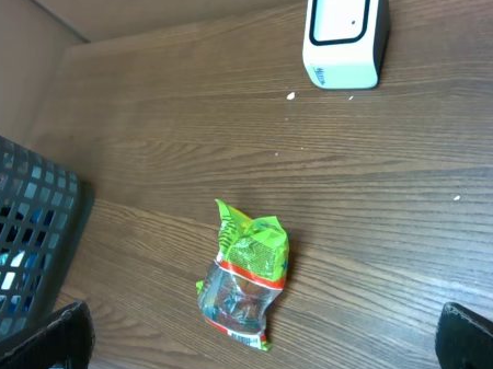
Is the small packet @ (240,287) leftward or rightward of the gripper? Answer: Left.
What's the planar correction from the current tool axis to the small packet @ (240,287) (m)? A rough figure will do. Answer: Left 0.03 metres and down 0.20 metres.
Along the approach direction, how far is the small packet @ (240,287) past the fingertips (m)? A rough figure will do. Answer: Approx. 0.25 metres.
